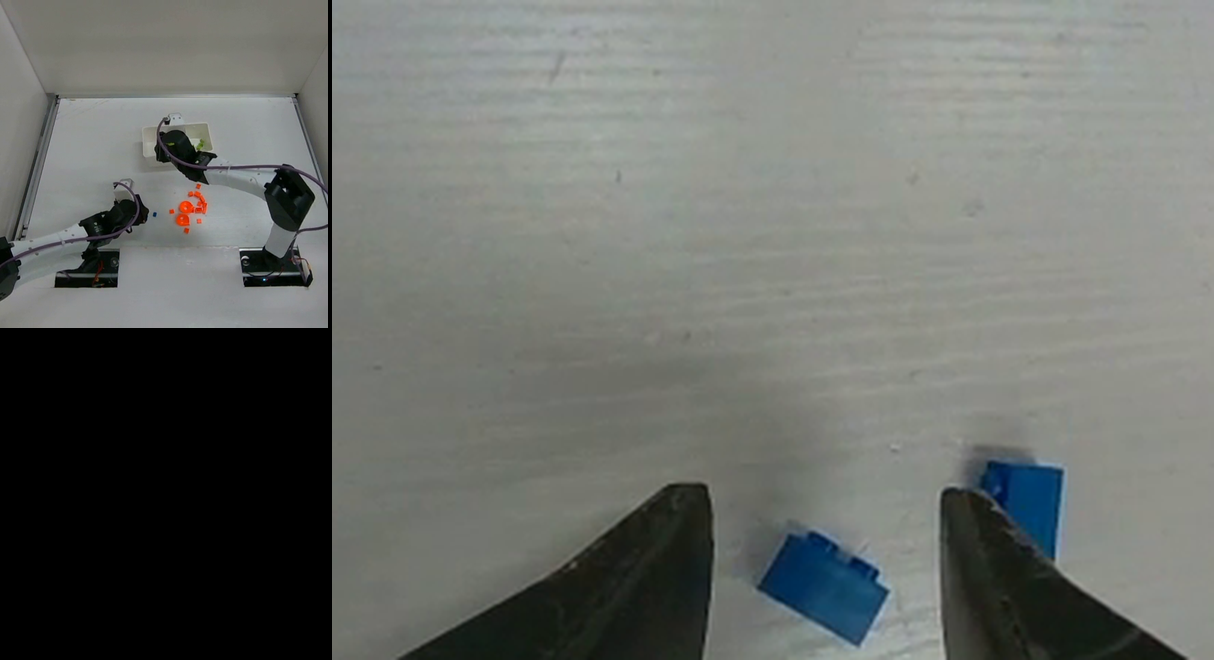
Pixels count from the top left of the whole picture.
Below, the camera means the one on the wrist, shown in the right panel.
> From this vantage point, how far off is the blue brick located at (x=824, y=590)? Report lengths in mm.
About 167 mm
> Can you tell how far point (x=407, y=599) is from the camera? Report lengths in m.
About 0.155 m
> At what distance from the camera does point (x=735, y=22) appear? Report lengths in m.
About 0.170 m
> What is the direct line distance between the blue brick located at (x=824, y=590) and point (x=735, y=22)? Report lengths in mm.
About 84 mm
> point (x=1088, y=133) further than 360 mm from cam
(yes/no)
No
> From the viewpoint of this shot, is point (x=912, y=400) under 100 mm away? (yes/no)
No
